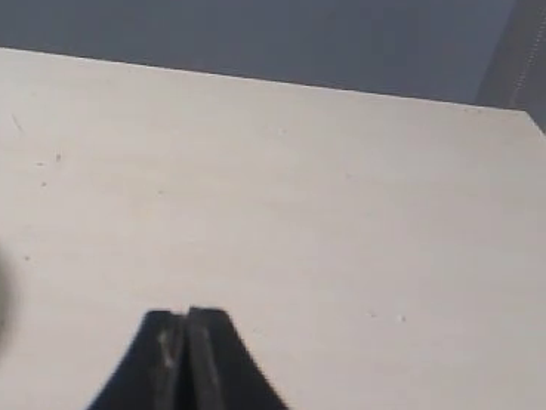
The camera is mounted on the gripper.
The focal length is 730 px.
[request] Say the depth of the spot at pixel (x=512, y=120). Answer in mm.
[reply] 744
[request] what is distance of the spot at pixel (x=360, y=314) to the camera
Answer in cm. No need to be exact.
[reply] 47
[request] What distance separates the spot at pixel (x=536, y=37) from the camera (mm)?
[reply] 1022
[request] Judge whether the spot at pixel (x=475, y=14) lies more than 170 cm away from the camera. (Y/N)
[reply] N
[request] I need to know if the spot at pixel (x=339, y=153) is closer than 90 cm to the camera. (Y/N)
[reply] Y
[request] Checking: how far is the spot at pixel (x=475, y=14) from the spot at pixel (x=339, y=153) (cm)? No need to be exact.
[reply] 47
